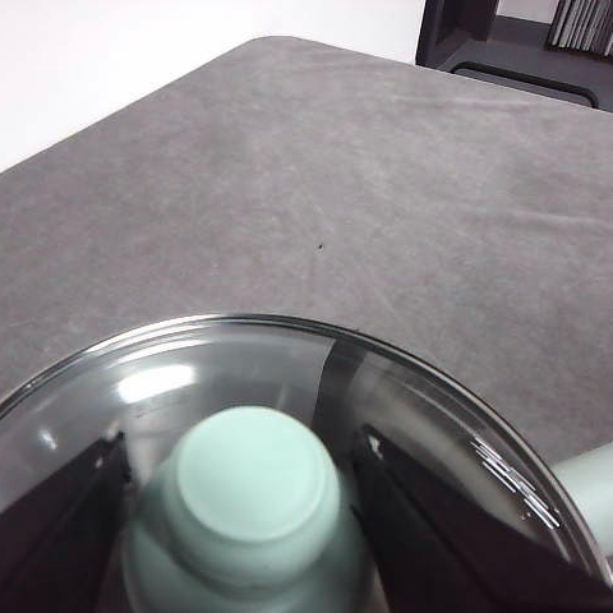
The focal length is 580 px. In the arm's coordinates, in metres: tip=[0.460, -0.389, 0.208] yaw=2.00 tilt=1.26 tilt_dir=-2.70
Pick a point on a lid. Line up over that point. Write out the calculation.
Lid: pixel (77, 408)
Going straight down, the gripper lands at: (245, 446)
Gap right in the picture ≈ -0.050 m
Gap up in the picture ≈ 0.036 m
Picture right, in the arm's axes = (cos(yaw), sin(yaw)) = (cos(2.00), sin(2.00)) = (-0.416, 0.909)
Picture up, in the arm's axes = (-sin(yaw), cos(yaw)) = (-0.909, -0.416)
Move = gap right × picture right + gap up × picture up = -0.050 × (-0.416, 0.909) + 0.036 × (-0.909, -0.416) = (-0.012, -0.060) m
Target = tip + move = (0.460, -0.389) + (-0.012, -0.060) = (0.448, -0.449) m
Distance to move = √((-0.012)² + (-0.060)²) = 0.061 m
Already lined up (within 0.02 m)? 0.061 ≥ 0.02, so no
